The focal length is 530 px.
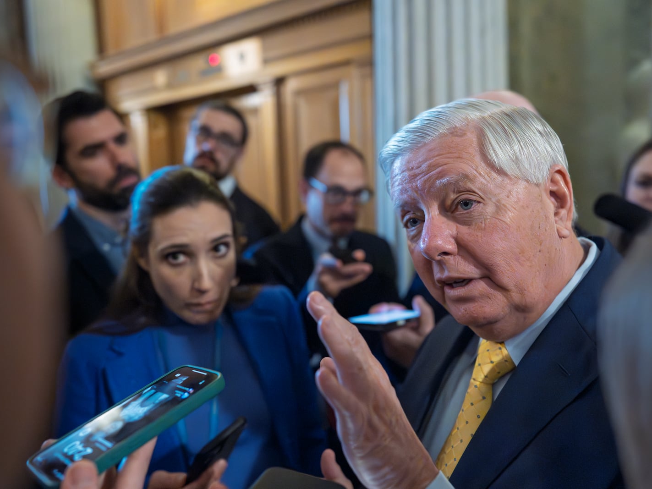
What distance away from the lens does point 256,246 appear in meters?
2.52

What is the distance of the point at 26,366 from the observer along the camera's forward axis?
0.34m

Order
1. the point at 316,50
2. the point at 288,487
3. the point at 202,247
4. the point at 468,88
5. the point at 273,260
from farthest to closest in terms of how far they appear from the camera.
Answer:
the point at 316,50
the point at 468,88
the point at 273,260
the point at 202,247
the point at 288,487

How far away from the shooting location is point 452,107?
40.0 inches

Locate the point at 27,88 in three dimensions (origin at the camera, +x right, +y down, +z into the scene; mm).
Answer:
(-213, -111, 378)

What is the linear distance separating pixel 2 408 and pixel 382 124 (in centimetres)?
289

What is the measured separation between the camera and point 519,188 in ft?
3.15

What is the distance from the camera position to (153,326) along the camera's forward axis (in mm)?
1289

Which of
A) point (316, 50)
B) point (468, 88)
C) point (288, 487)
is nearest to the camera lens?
point (288, 487)

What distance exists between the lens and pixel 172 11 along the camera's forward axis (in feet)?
16.3

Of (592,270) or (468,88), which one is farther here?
(468,88)

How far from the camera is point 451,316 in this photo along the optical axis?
1.33m

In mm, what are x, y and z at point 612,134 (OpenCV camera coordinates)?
(1560, -601, 2839)

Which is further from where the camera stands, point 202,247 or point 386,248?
point 386,248

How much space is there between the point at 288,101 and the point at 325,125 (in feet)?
1.38

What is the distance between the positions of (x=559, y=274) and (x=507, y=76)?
215cm

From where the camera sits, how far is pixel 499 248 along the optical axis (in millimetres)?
960

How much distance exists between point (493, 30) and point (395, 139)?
6.90 feet

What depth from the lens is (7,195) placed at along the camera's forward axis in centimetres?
31

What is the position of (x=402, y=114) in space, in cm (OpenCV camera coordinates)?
(43, -73, 294)

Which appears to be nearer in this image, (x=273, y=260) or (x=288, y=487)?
(x=288, y=487)

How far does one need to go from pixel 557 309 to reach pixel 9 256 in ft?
3.18

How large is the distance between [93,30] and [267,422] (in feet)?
18.4
